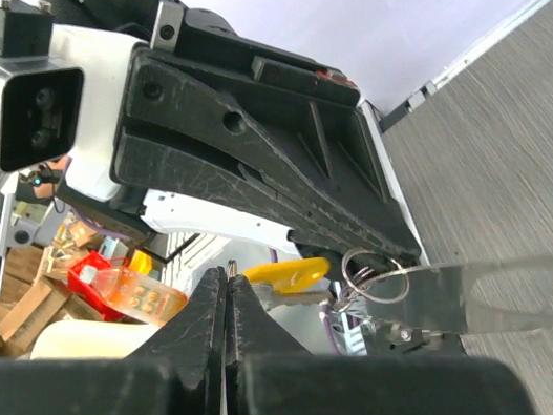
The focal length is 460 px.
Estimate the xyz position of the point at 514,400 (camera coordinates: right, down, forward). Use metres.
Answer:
(0.017, 0.014, 0.034)

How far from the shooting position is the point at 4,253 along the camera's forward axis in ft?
1.717

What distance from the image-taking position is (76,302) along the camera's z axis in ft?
9.186

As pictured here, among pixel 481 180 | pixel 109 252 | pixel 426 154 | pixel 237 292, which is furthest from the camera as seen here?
pixel 109 252

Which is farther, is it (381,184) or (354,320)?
(354,320)

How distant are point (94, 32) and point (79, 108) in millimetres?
32

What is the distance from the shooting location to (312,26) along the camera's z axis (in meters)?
0.649

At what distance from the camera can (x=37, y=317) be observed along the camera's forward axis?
2.684 m

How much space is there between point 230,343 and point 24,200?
1.863 feet

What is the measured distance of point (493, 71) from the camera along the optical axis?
57.0cm

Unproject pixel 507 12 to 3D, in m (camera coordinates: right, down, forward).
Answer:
(0.315, -0.267, 0.661)

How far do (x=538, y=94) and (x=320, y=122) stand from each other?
41.0cm

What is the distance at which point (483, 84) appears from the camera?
0.575 metres

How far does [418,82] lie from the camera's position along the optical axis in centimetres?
72.7

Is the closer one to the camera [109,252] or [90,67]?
[90,67]

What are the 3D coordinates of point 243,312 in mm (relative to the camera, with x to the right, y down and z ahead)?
(-8, 24, 103)

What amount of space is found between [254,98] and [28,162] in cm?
9.5

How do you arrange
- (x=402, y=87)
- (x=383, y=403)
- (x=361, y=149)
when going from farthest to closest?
(x=402, y=87), (x=361, y=149), (x=383, y=403)

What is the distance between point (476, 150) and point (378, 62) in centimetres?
23.5

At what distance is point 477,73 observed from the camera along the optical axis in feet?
1.935

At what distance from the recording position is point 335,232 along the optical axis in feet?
0.540

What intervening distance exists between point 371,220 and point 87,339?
70.61 inches

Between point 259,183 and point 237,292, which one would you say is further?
point 259,183
